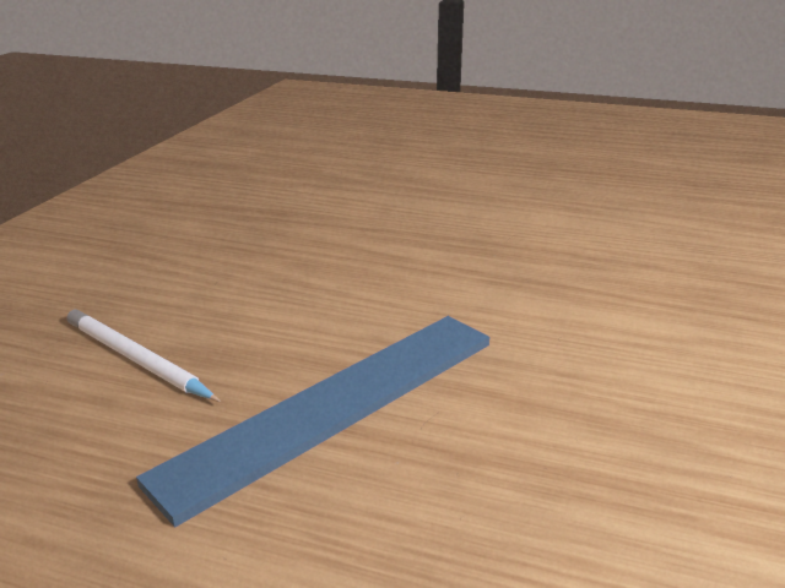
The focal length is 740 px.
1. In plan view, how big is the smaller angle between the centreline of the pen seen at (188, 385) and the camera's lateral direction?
Roughly 39 degrees.
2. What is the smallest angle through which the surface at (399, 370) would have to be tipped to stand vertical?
Roughly 90 degrees.
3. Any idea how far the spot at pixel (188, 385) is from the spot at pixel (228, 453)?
Roughly 6 centimeters.
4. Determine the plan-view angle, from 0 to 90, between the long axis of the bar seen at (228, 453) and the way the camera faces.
Roughly 47 degrees.
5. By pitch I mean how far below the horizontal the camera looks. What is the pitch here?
Roughly 29 degrees.
